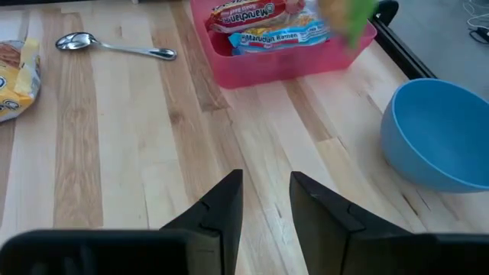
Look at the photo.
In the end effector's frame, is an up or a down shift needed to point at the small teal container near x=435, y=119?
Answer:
Down.
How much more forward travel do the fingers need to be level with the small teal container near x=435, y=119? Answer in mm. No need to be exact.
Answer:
235 millimeters.
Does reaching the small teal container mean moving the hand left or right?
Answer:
Right.
